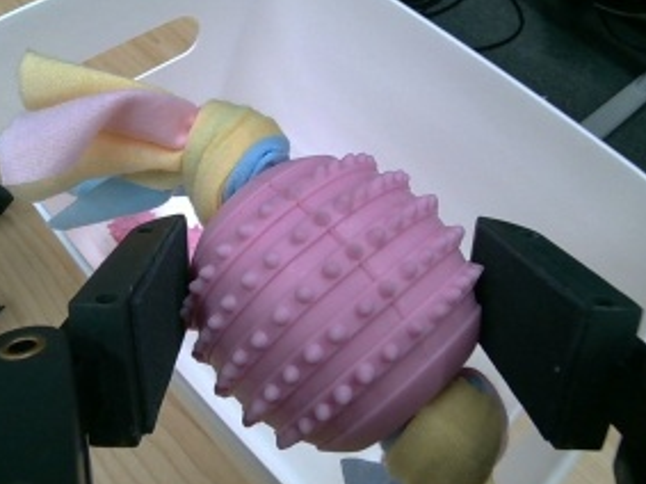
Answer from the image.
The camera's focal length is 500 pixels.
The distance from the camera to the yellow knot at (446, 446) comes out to 3.3 in.
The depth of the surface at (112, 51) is 15.3 in.
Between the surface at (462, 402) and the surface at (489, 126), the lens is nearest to the surface at (462, 402).
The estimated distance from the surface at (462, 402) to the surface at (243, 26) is 10.6 in.
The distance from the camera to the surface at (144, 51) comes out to 15.5 in.
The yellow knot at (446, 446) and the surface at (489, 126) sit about 7.4 in from each other.
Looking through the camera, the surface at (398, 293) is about 3.2 in away.
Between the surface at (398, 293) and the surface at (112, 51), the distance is 15.5 in.
